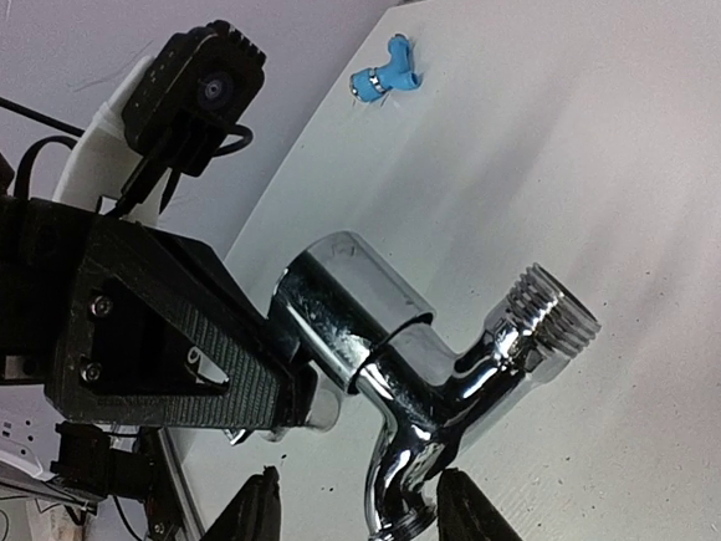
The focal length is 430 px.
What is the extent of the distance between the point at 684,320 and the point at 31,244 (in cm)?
28.4

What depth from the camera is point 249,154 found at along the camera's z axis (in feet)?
1.92

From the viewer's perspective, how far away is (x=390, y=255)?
364 millimetres

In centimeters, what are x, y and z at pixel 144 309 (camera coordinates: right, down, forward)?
(-6.8, 1.2, 12.4)

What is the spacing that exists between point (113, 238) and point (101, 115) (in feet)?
0.18

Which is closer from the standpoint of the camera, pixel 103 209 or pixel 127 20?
pixel 103 209

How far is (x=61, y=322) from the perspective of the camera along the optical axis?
0.368ft

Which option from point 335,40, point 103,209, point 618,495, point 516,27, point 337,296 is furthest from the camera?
point 335,40

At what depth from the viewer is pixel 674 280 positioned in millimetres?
195

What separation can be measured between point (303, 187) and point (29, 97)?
15.10 inches

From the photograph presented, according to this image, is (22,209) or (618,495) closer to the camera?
(22,209)

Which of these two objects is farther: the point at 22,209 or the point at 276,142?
the point at 276,142

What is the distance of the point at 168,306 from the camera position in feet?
0.35

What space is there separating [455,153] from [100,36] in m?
0.46

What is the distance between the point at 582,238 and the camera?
0.811 feet

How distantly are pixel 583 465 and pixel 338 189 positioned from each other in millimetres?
363

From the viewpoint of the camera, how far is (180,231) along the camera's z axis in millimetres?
573

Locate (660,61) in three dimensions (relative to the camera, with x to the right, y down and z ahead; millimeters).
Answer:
(226, -158, 242)

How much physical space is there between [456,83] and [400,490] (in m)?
0.40

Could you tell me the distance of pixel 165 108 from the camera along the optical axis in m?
0.12

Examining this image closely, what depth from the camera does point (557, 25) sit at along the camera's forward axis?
1.083 ft

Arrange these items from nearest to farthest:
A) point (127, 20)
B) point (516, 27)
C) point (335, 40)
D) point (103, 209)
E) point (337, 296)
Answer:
point (337, 296), point (103, 209), point (516, 27), point (127, 20), point (335, 40)

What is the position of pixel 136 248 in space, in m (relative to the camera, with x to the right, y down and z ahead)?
(-0.064, -0.007, 0.110)
